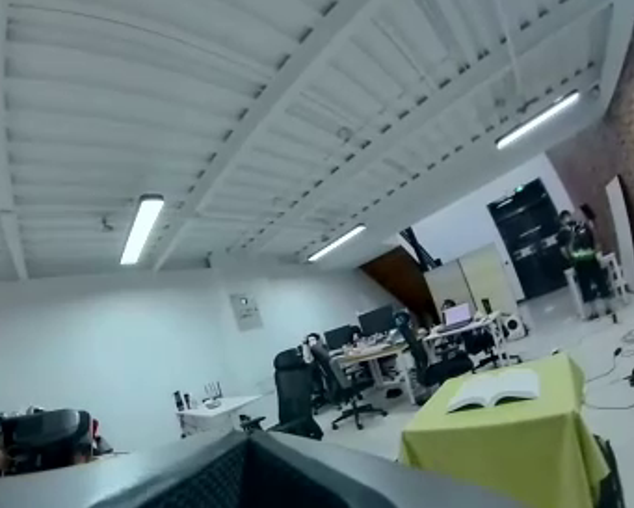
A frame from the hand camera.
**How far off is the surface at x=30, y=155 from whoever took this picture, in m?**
1.37

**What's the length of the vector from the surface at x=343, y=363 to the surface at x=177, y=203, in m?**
3.06

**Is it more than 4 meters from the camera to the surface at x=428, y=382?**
No.

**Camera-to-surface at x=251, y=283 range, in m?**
4.59

